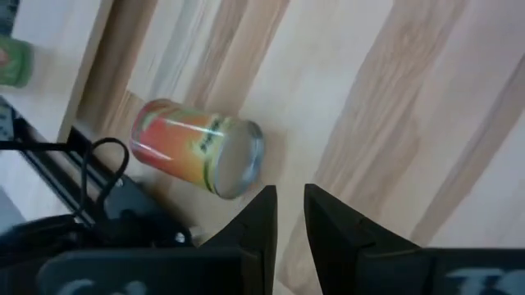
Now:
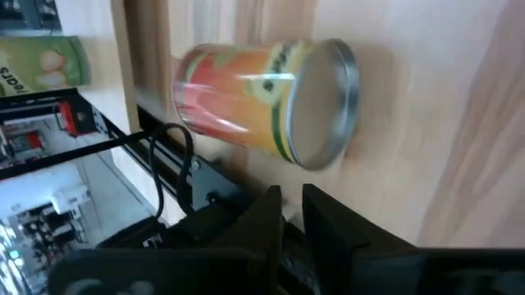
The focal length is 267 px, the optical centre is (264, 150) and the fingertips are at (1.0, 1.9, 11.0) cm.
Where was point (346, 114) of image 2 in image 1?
[252, 168]
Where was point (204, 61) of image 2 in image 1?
[163, 113]
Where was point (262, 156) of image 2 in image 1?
[185, 186]
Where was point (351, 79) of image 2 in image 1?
[258, 149]
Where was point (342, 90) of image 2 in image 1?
[252, 154]
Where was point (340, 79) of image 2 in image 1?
[251, 147]
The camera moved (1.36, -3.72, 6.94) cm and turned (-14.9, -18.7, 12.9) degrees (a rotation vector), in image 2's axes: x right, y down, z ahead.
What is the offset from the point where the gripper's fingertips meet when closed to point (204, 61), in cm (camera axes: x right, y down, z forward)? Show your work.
Match in image 1: (163, 113)
Lens distortion: small
Without the rotation = (163, 113) rotated by (14.9, 18.7, -12.9) degrees = (238, 58)
Shift in x = 238 − 204 = 34 px
Pixels from centre = 238 − 264 = -26 px
Depth = (focal length × move right − pixels from centre × move ahead) ÷ shift = (267 × 1.36 − (-26) × 6.94) ÷ 34 = (363.12 − (-180.44)) ÷ 34 = 543.56 ÷ 34 = 16.0 cm
Right of the camera = (x − centre x) × depth ÷ focal length = (204 − 264) × 16.0 ÷ 267 = -3.6 cm
Down from the camera = (y − centre y) × depth ÷ focal length = (61 − 150) × 16.0 ÷ 267 = -5.3 cm
Offset = (right, down, depth) − fingertips = (-3.6, -5.3, 16.0) − (1.0, 1.9, 11.0) = (-4.6, -7.2, 5.0) cm
Would closing now pinch that exact spot? no
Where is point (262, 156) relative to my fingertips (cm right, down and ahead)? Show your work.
Match in image 1: (185, 186)
Lens distortion: small
Without the rotation = (185, 186) rotated by (14.9, 18.7, -12.9) degrees = (276, 122)
Shift in y = 122 − 156 = -34 px
Pixels from centre = 122 − 150 = -28 px
Depth = (focal length × move down − pixels from centre × move ahead) ÷ shift = (267 × (-3.72) − (-28) × 6.94) ÷ (-34) = (-993.24 − (-194.32)) ÷ (-34) = -798.92 ÷ (-34) = 23.5 cm
Right of the camera = (x − centre x) × depth ÷ focal length = (262 − 264) × 23.5 ÷ 267 = -0.2 cm
Down from the camera = (y − centre y) × depth ÷ focal length = (156 − 150) × 23.5 ÷ 267 = 0.5 cm
Offset = (right, down, depth) − fingertips = (-0.2, 0.5, 23.5) − (1.0, 1.9, 11.0) = (-1.2, -1.4, 12.5) cm
Would closing now pinch that exact spot? no
